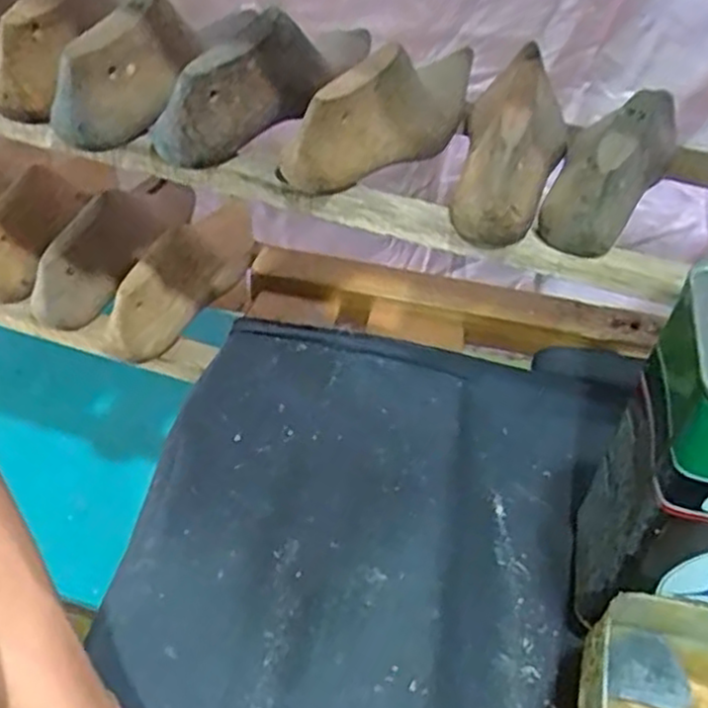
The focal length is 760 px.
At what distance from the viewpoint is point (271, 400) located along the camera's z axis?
609 millimetres

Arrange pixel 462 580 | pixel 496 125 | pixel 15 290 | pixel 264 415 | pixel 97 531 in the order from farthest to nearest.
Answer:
1. pixel 97 531
2. pixel 15 290
3. pixel 264 415
4. pixel 462 580
5. pixel 496 125

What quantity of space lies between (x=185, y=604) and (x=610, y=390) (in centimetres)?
39.0

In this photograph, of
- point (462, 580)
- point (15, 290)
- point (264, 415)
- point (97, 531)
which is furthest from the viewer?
point (97, 531)

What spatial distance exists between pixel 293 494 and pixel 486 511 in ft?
0.507

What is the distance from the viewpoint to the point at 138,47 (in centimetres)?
51.0

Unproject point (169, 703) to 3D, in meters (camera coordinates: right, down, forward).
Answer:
(-0.110, 0.208, 0.451)

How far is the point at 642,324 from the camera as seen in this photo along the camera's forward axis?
671mm

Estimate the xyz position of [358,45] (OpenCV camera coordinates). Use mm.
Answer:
(4, -267, 657)

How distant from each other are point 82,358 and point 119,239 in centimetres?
24.0

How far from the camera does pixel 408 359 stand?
0.664 m

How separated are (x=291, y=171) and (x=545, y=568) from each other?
0.343 meters

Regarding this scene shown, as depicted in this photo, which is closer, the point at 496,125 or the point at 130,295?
the point at 496,125

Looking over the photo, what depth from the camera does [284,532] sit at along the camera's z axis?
0.539 m

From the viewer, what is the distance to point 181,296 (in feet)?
2.242

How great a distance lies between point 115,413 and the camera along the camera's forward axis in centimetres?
88.6

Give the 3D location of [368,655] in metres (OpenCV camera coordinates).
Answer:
(0.009, 0.191, 0.480)

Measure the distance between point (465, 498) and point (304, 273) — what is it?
273 mm

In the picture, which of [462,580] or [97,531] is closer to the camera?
[462,580]

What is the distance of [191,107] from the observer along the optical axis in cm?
48.7

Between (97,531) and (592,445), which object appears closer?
(592,445)

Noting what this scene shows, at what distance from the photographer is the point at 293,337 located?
672mm
